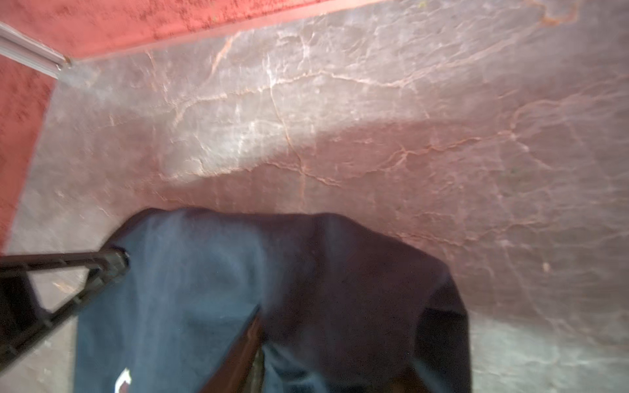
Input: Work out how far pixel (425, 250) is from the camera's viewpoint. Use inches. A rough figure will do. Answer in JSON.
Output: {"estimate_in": 5}
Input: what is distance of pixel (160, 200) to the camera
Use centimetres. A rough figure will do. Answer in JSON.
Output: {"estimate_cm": 23}
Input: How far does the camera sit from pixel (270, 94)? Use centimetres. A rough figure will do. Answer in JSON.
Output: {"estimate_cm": 19}
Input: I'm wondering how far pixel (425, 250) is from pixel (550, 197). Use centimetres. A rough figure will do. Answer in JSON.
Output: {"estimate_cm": 6}
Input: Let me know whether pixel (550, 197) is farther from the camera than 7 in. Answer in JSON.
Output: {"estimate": false}
